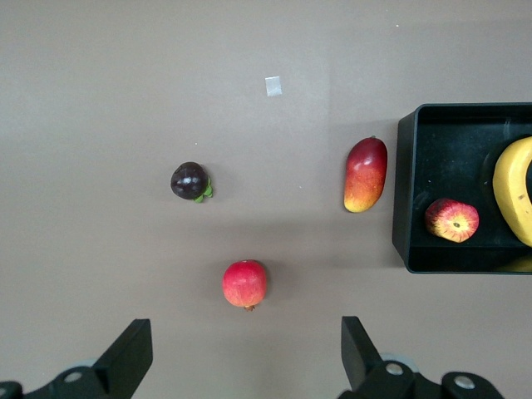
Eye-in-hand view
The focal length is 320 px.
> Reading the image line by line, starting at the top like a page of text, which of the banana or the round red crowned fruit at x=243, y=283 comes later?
the round red crowned fruit
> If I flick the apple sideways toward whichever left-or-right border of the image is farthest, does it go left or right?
left
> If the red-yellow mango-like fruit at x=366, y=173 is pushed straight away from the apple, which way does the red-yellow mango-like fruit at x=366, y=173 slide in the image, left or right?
left
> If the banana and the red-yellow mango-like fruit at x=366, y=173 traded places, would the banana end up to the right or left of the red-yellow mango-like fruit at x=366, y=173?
left
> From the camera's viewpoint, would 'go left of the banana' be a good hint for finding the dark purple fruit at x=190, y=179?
yes
